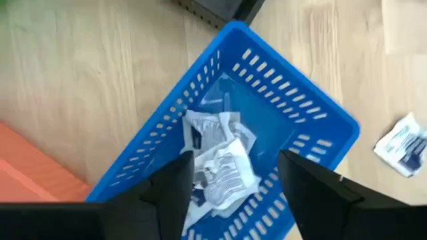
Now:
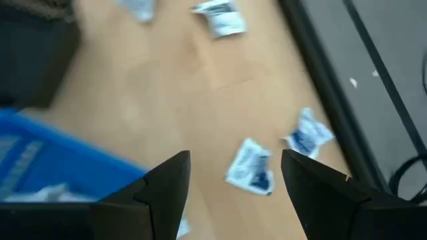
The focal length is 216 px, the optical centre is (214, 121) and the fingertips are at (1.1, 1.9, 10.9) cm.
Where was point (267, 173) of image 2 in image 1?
[419, 156]
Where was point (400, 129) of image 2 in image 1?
out of view
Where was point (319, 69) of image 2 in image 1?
out of view
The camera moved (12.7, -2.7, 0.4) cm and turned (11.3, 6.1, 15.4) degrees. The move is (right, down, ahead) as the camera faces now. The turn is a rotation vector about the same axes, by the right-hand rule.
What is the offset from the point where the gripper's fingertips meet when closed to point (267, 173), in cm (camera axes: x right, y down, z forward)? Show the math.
Same point in image 1: (419, 156)
Lens distortion: small
With the camera's turn undone = (419, 156) rotated by (-11.3, -6.1, -15.4) degrees = (391, 145)
Shift in x = 391 − 267 = 124 px
Pixels from centre = 391 − 214 = 177 px
Depth = (focal length × move right − pixels from centre × move ahead) ÷ shift = (216 × 12.7 − 177 × 0.4) ÷ 124 = (2743.2 − 70.8) ÷ 124 = 2672.4 ÷ 124 = 21.6 cm
Right of the camera = (x − centre x) × depth ÷ focal length = (267 − 214) × 21.6 ÷ 216 = 5.3 cm
Down from the camera = (y − centre y) × depth ÷ focal length = (173 − 121) × 21.6 ÷ 216 = 5.2 cm
Offset = (right, down, depth) − fingertips = (5.3, 5.2, 21.6) − (1.1, 1.9, 10.9) = (4.2, 3.3, 10.7) cm
Would closing now pinch that exact spot? no
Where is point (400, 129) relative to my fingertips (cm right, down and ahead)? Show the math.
Same point in image 1: out of view, so can't triangulate
Estimated depth ≈ 26.3 cm
Right of the camera ≈ 23.0 cm
Down from the camera ≈ 1.0 cm
Offset = (right, down, depth) − fingertips = (23.0, 1.0, 26.3) − (1.1, 1.9, 10.9) = (21.9, -0.9, 15.4) cm
Would closing now pinch that exact spot? no
